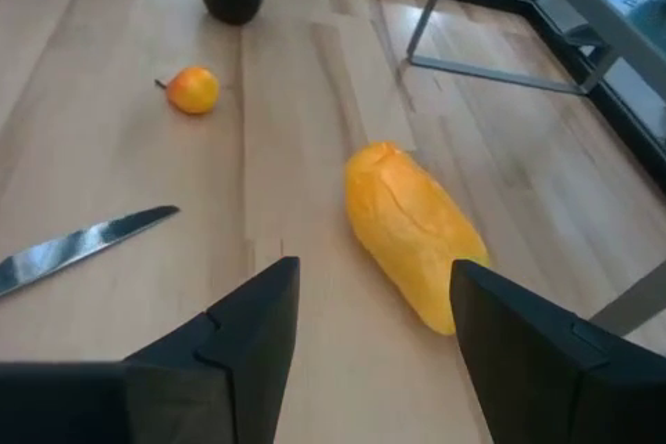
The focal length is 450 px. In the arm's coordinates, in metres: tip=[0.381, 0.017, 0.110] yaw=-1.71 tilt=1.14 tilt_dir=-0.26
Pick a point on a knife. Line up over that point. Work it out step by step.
Knife: pixel (46, 257)
Going straight down, the gripper lands at: (291, 431)
Offset right in the picture ≈ -0.126 m
Offset up in the picture ≈ 0.066 m
Picture right, in the arm's axes = (cos(yaw), sin(yaw)) = (cos(-1.71), sin(-1.71)) = (-0.139, -0.990)
Picture up, in the arm's axes = (-sin(yaw), cos(yaw)) = (0.990, -0.139)
Move = offset right × picture right + offset up × picture up = -0.126 × (-0.139, -0.990) + 0.066 × (0.990, -0.139) = (0.083, 0.116) m
Target = tip + move = (0.381, 0.017) + (0.083, 0.116) = (0.464, 0.133) m
Distance to move = √(0.083² + 0.116²) = 0.143 m
Lined up before moving (within 0.02 m)? 0.143 ≥ 0.02, so no
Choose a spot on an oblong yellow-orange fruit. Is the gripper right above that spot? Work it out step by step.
Oblong yellow-orange fruit: pixel (411, 227)
Going straight down, the gripper lands at: (291, 431)
Offset right in the picture ≈ 0.048 m
Offset up in the picture ≈ 0.091 m
Picture right, in the arm's axes = (cos(yaw), sin(yaw)) = (cos(-1.71), sin(-1.71)) = (-0.139, -0.990)
Picture up, in the arm's axes = (-sin(yaw), cos(yaw)) = (0.990, -0.139)
Move = offset right × picture right + offset up × picture up = 0.048 × (-0.139, -0.990) + 0.091 × (0.990, -0.139) = (0.083, -0.060) m
Target = tip + move = (0.381, 0.017) + (0.083, -0.060) = (0.464, -0.043) m
Distance to move = √(0.083² + (-0.060)²) = 0.102 m
Lined up (within 0.02 m)? 0.102 ≥ 0.02, so no
